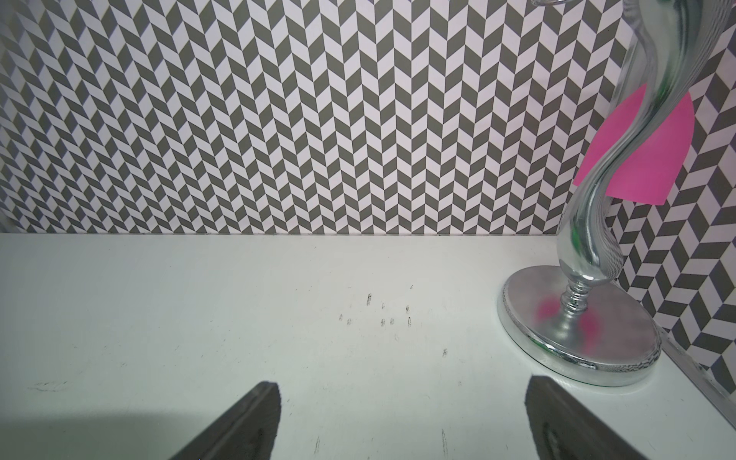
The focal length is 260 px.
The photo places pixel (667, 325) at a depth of 29.6 centimetres.
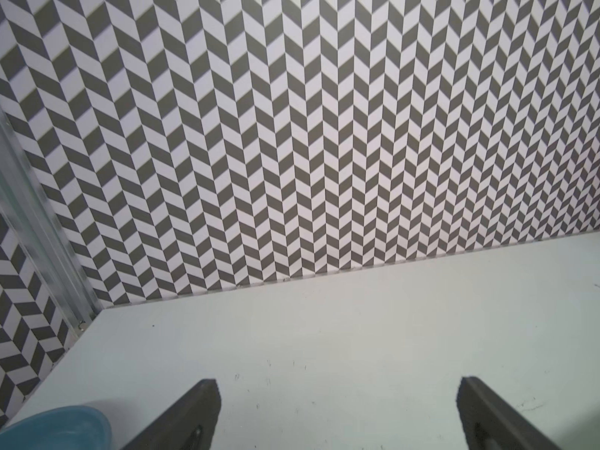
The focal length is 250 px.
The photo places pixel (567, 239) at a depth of 49.9 centimetres.
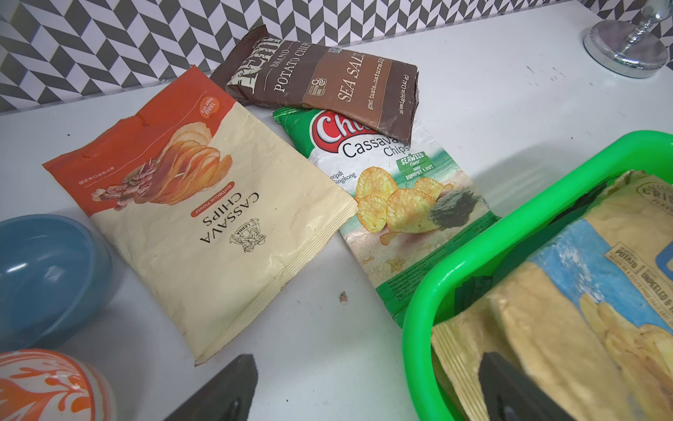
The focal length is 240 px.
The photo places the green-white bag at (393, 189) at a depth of 27.4 centimetres.
